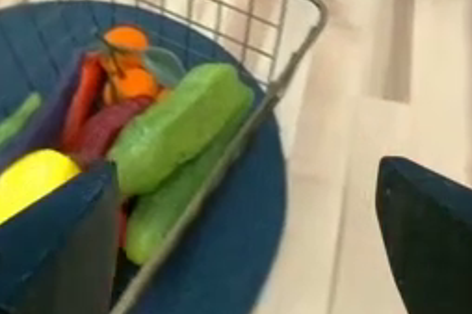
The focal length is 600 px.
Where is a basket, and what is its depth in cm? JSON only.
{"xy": [30, 26], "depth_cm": 56.9}
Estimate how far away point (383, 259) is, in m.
0.42
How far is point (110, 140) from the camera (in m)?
0.42
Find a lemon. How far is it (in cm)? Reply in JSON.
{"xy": [43, 170], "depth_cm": 37.4}
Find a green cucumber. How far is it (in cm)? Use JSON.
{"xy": [158, 209], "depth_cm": 39.9}
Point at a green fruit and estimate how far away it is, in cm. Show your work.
Position in the image: (175, 129)
Edges: (155, 105), (198, 154)
Apparent size = √((198 - 155)² + (154 - 105)²) = 65 px
Physical size ≈ 4.5 cm
Depth = focal length × physical size / apparent size = 600 × 4.5 / 65 = 41.5 cm
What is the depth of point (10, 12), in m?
0.58
